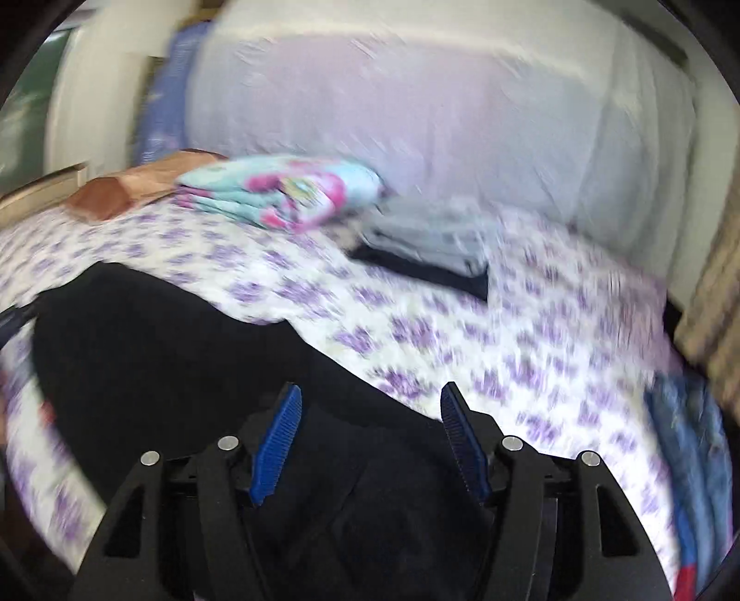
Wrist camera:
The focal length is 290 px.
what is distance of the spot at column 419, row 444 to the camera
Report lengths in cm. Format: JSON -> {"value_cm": 19.8}
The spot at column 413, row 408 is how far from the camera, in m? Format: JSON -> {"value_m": 0.251}
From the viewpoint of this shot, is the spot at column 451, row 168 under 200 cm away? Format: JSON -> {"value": true}
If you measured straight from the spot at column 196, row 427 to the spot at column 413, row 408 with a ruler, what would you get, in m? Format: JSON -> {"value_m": 0.184}
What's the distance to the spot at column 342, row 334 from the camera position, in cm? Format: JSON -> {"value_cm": 33.0}
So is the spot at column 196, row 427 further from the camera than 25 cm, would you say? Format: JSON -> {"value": false}
